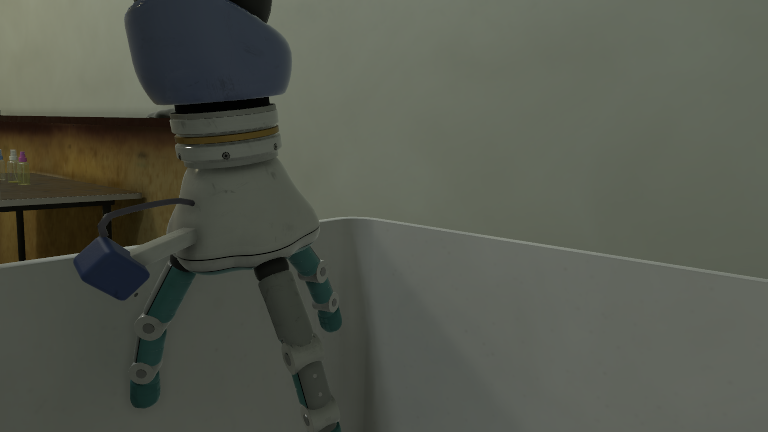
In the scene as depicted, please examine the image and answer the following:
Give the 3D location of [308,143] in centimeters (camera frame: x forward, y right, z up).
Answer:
(123.7, -19.4, 18.6)

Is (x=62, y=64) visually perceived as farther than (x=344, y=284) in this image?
Yes

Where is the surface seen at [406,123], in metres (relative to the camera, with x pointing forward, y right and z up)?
(1.064, 0.050, 0.204)

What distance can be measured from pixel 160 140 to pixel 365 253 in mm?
1244

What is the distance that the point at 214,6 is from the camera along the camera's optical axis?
227 mm

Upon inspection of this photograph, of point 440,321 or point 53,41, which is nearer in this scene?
point 440,321

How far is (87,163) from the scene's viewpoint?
1.83 metres

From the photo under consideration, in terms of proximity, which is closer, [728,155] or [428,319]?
[428,319]

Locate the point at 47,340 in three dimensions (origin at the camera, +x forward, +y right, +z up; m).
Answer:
(0.306, -0.214, -0.079)

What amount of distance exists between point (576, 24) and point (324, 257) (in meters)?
0.64

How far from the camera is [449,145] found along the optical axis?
100.9 cm

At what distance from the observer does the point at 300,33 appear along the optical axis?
4.002 ft

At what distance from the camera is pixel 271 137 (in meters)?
0.27

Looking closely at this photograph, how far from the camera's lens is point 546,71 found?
2.897 feet

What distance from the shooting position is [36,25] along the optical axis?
6.872ft

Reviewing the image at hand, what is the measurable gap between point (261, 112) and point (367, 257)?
308 mm

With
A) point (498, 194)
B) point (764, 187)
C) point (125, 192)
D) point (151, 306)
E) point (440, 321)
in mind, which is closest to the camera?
point (151, 306)

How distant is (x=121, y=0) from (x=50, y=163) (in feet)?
2.58

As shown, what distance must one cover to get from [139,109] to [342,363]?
4.879 ft

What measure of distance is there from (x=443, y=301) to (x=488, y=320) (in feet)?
0.17

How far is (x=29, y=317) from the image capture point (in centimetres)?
29.7

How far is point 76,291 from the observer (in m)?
0.32

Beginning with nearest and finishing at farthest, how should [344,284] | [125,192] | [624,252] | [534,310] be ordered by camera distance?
[534,310], [344,284], [624,252], [125,192]
